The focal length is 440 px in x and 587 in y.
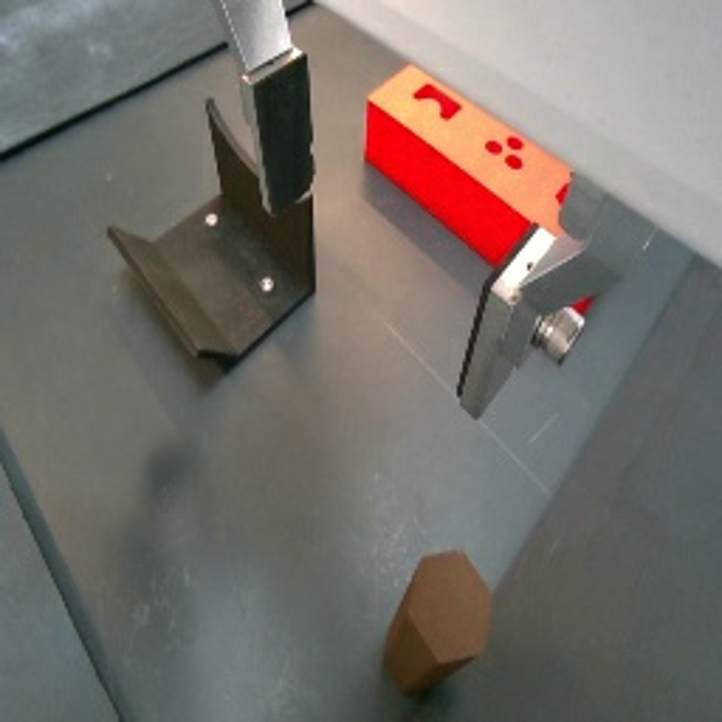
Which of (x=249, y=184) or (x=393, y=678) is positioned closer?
(x=393, y=678)

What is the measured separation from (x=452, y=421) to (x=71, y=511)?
0.835 ft

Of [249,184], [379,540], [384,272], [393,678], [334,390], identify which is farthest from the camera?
[384,272]

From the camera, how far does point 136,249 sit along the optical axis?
0.333 meters

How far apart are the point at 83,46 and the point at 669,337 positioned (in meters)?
0.573

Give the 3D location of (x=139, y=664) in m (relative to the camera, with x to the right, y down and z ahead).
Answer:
(-0.118, 0.126, 0.241)

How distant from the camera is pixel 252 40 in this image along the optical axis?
13.6cm

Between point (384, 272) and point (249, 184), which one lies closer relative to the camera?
point (249, 184)

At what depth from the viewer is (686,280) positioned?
14.72 inches

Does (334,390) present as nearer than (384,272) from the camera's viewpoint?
Yes

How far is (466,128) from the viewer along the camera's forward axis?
0.382 meters

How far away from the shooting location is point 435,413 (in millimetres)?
317

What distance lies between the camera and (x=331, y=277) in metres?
0.367

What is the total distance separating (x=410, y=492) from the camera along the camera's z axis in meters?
0.290

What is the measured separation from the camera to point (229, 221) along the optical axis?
381 millimetres

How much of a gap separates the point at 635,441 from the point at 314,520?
0.208m

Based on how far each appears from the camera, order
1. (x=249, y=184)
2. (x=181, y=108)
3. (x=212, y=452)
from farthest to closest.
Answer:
(x=181, y=108)
(x=249, y=184)
(x=212, y=452)

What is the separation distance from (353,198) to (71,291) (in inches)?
9.66

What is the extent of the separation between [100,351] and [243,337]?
108mm

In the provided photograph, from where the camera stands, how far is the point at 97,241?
37.5cm

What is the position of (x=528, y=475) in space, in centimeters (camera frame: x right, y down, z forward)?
(12.0, 5.9, 29.9)

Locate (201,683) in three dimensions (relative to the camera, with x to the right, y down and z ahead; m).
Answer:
(-0.082, 0.132, 0.238)

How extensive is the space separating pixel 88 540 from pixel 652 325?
1.425ft
